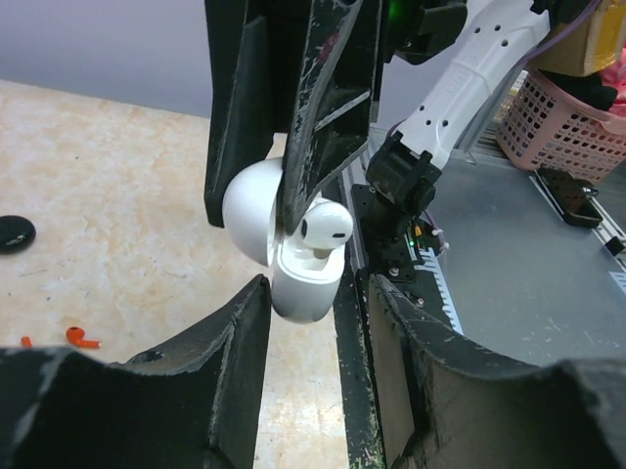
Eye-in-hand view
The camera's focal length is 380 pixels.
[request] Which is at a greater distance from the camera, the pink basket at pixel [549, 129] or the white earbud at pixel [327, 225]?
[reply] pink basket
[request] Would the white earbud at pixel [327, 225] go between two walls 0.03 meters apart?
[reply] yes
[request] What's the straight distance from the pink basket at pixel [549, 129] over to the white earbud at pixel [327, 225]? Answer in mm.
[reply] 813
